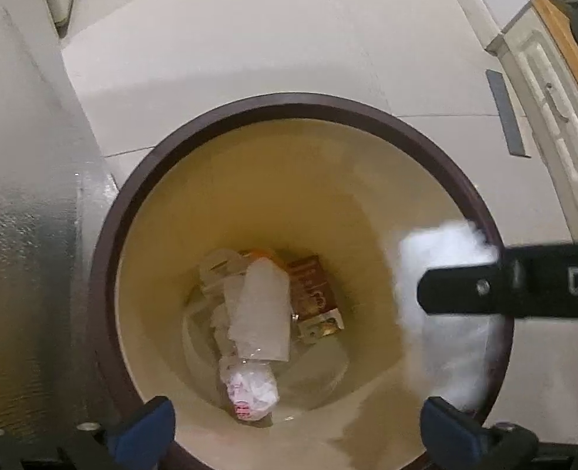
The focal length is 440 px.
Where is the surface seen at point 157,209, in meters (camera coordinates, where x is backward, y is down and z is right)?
(-0.257, -0.017, -0.079)

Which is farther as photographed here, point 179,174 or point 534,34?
point 534,34

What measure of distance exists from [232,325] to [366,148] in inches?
8.39

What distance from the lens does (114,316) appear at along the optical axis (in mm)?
215

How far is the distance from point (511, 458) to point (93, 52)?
1000 millimetres

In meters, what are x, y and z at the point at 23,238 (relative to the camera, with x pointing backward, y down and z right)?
(-0.247, -0.003, -0.171)

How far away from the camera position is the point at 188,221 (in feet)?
1.019

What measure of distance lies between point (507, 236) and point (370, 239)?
63.6 centimetres

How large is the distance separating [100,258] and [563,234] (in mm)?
1031

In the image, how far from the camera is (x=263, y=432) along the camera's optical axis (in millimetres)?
375

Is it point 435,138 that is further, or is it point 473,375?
point 435,138

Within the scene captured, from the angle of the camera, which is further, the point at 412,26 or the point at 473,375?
the point at 412,26

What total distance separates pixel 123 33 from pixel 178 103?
248mm

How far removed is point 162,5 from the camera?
2.938ft

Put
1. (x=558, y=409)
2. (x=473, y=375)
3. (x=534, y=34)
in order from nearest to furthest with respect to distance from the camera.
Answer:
(x=473, y=375), (x=558, y=409), (x=534, y=34)

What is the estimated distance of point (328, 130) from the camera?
284mm

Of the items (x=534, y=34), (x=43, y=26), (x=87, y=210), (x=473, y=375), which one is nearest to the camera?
(x=473, y=375)

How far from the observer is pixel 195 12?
903 millimetres

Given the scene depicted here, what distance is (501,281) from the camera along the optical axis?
122 mm

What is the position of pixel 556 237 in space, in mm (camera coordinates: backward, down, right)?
(-905, -15, 633)

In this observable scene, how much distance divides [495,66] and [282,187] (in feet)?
3.208

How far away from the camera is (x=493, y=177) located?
2.997 ft

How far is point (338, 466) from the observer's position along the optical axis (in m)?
0.253
